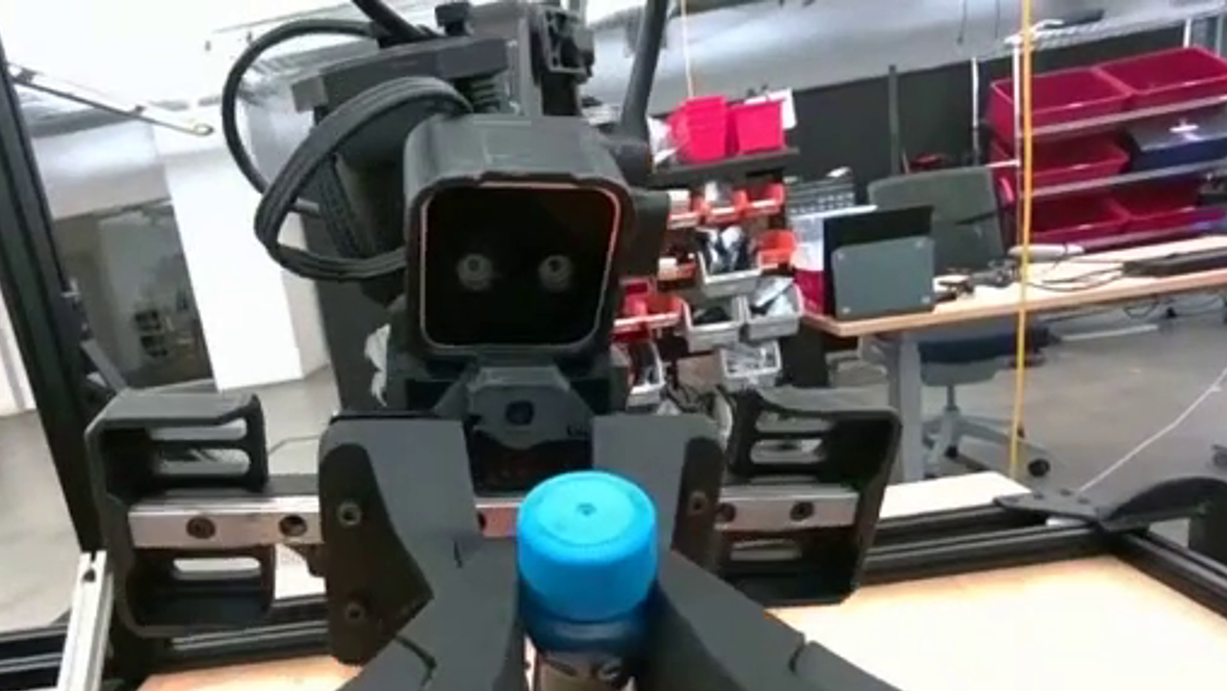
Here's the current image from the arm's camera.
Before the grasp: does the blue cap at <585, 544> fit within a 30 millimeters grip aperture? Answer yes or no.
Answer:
Yes
